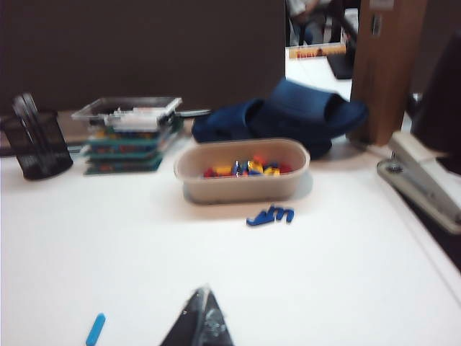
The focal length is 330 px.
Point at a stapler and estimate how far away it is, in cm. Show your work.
Pixel: (425, 184)
Edge pixels: (413, 200), (441, 165)
Size in the image = √((441 - 413)² + (200 - 165)²) = 45 px
Actual size ≈ 5.4 cm
Distance from the camera = focal length · actual size / size in the image = 330 · 5.4 / 45 = 39.6 cm
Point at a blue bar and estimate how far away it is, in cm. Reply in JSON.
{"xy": [94, 329], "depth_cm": 30.0}
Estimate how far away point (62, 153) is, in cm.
59.3
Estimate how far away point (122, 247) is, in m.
0.401
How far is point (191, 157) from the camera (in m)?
0.510
